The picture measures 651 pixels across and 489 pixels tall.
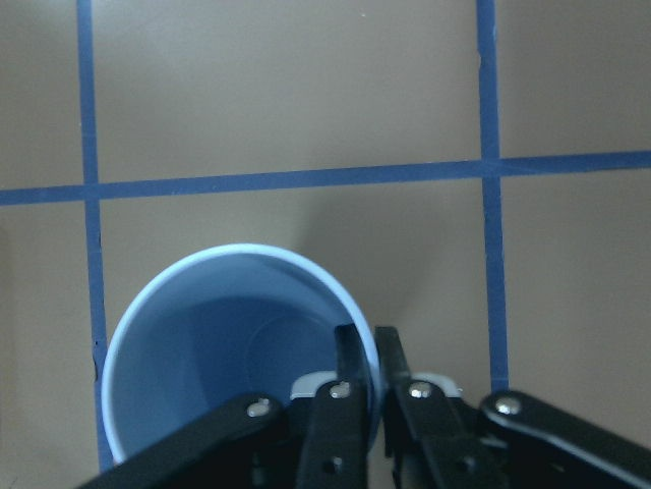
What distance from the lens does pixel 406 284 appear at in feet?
0.899

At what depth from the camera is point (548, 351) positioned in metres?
0.264

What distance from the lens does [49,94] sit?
0.304m

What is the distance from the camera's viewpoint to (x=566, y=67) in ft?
0.861

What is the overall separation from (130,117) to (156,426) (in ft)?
0.668

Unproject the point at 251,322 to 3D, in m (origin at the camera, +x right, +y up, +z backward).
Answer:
(-0.037, -0.037, -0.229)

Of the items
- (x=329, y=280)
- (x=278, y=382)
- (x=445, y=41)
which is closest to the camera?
(x=329, y=280)

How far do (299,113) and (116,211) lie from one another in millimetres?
130

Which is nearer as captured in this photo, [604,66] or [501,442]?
[501,442]

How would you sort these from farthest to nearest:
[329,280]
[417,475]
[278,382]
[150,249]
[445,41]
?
1. [150,249]
2. [445,41]
3. [278,382]
4. [329,280]
5. [417,475]

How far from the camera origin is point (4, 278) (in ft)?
1.008

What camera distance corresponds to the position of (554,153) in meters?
0.262

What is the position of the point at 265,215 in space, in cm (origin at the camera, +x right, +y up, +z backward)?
(-3.7, 1.9, -28.3)

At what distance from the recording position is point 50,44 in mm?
305

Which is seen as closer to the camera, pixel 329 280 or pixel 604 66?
pixel 329 280

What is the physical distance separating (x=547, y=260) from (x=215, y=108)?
21.5cm

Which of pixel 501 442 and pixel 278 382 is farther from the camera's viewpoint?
pixel 278 382

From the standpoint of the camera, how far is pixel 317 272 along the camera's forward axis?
0.157 metres

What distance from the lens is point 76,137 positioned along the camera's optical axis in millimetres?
301

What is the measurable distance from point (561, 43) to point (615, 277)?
0.134m

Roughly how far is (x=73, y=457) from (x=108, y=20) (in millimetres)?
280

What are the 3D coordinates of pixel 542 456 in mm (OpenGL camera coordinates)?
(44, -43, -96)

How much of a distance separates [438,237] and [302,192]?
8.4cm
